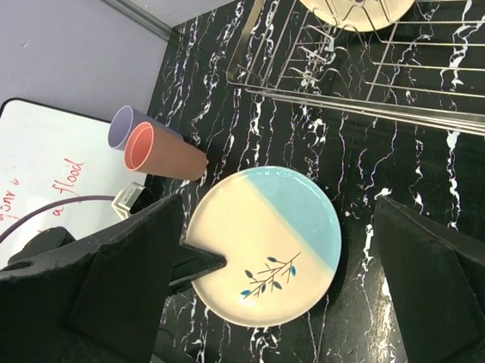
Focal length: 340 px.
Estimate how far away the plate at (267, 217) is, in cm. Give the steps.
Actual span ≈ 20.1 cm
Edge pixels: (252, 168), (277, 325)
Apparent span = √((277 − 252)² + (325 − 168)²) = 159 px
Depth = focal length × actual span ÷ apparent span = 340 × 20.1 ÷ 159 = 43.0 cm
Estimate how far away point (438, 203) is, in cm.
37.0
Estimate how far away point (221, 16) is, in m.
0.770
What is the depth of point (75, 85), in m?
0.748
